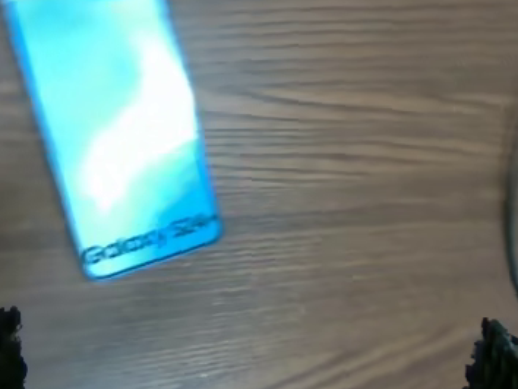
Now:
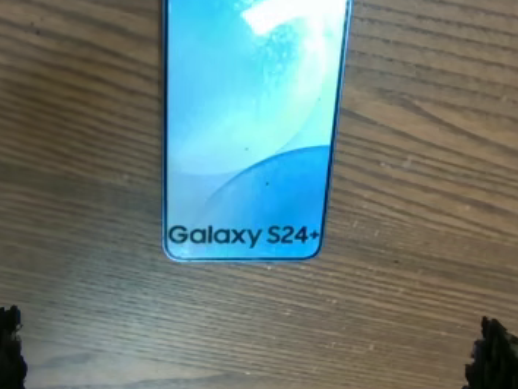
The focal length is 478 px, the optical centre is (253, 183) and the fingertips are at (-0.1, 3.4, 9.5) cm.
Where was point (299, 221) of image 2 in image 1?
[193, 210]
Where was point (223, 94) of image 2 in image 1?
[91, 121]
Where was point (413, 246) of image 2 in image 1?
[300, 207]
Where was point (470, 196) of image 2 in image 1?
[325, 152]
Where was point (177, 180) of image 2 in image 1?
[76, 205]
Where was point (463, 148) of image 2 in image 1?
[302, 115]
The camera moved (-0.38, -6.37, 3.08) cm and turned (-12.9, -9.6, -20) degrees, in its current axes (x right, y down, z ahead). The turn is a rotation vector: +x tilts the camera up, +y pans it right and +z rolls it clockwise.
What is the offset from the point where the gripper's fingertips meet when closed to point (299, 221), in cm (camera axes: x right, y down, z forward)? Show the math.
Match in image 1: (193, 210)
Lens distortion: small
With the camera's turn undone = (193, 210) rotated by (12.9, 9.6, 20) degrees = (285, 95)
Shift in y = 95 − 221 = -126 px
Pixels from centre = 95 − 183 = -88 px
Depth = (focal length × move down − pixels from centre × move ahead) / shift = (478 × (-6.37) − (-88) × 3.08) / (-126) = (-3044.86 − (-271.04)) / (-126) = -2773.82 / (-126) = 22.0 cm
Right of the camera = (x − centre x) × depth / focal length = (299 − 253) × 22.0 / 478 = 2.1 cm
Down from the camera = (y − centre y) × depth / focal length = (221 − 183) × 22.0 / 478 = 1.7 cm
From the fingertips = (right, down, depth) − fingertips = (2.1, 1.7, 22.0) − (-0.1, 3.4, 9.5) = (2.2, -1.7, 12.5) cm
Between the fingers? no
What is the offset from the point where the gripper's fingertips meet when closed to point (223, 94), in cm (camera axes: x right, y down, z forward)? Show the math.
Match in image 1: (91, 121)
Lens distortion: small
With the camera's turn undone = (91, 121) rotated by (12.9, 9.6, 20) degrees = (218, -28)
Shift in y = -28 − 94 = -122 px
Pixels from centre = -28 − 183 = -211 px
Depth = (focal length × move down − pixels from centre × move ahead) / shift = (478 × (-6.37) − (-211) × 3.08) / (-122) = (-3044.86 − (-649.88)) / (-122) = -2394.98 / (-122) = 19.6 cm
Right of the camera = (x − centre x) × depth / focal length = (223 − 253) × 19.6 / 478 = -1.2 cm
Down from the camera = (y − centre y) × depth / focal length = (94 − 183) × 19.6 / 478 = -3.6 cm
From the fingertips = (right, down, depth) − fingertips = (-1.2, -3.6, 19.6) − (-0.1, 3.4, 9.5) = (-1.1, -7.0, 10.1) cm
Between the fingers? no
